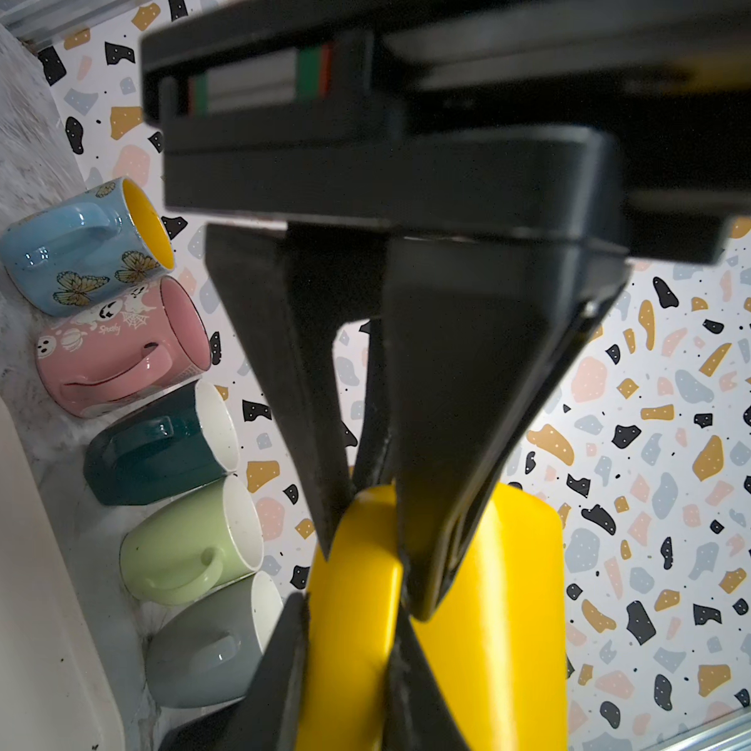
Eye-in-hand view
### how far from the handle located at (87, 217) are the gripper tips right now
Answer in a sentence.
Measured at the fingertips, my distance to the handle located at (87, 217) is 33.3 centimetres.

